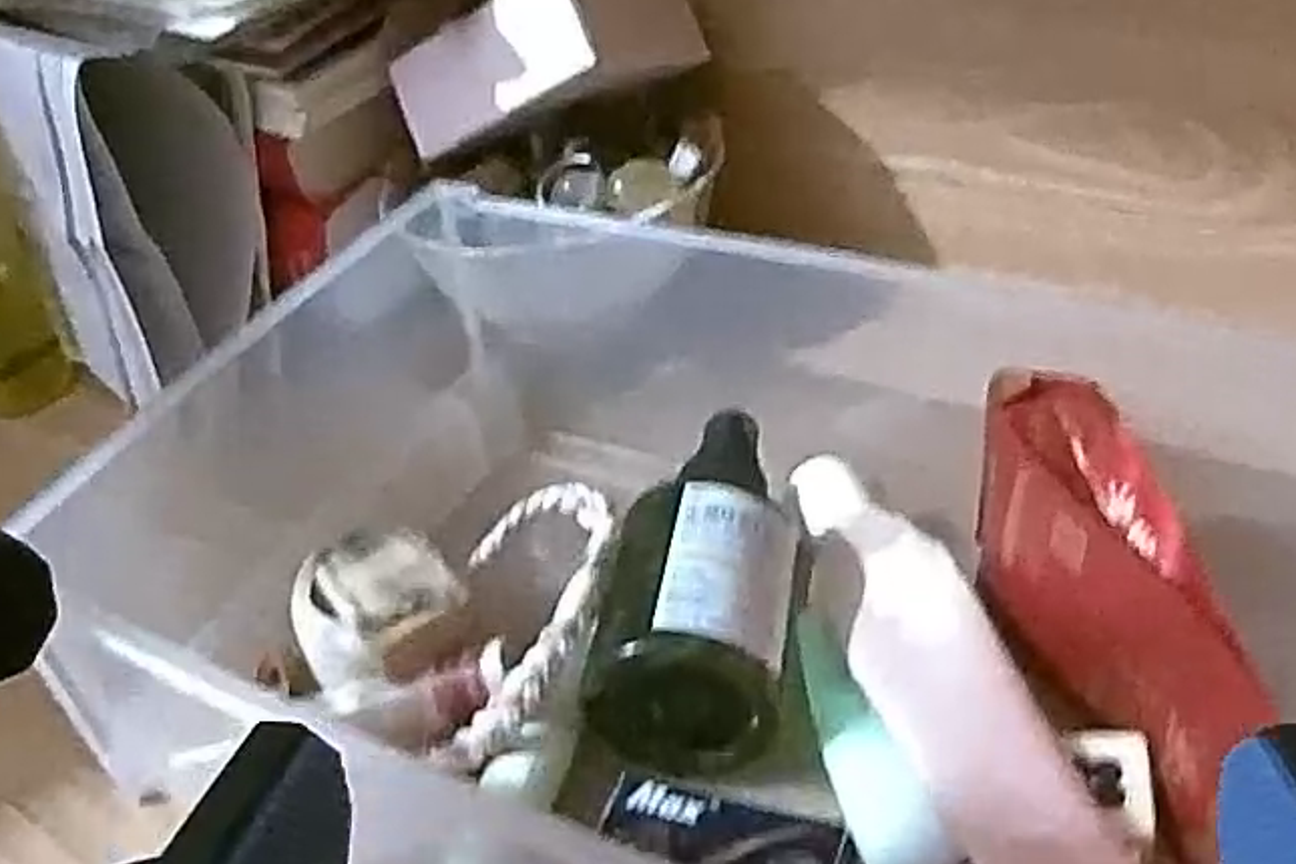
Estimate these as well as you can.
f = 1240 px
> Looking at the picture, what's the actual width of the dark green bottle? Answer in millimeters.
36
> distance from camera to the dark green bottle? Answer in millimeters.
244
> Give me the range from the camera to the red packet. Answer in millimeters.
233
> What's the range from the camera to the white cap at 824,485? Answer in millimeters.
300
